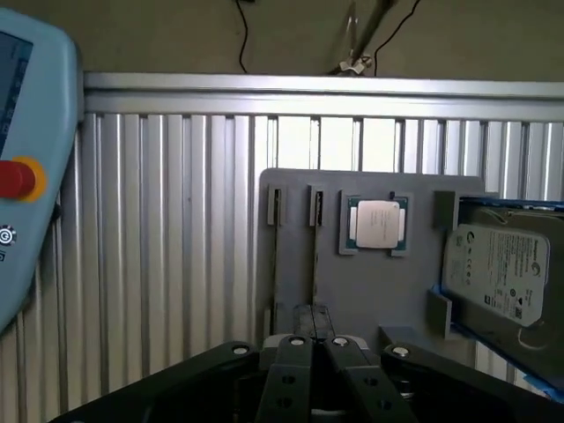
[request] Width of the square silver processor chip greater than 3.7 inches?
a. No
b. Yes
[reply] a
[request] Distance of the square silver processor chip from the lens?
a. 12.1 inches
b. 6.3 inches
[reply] a
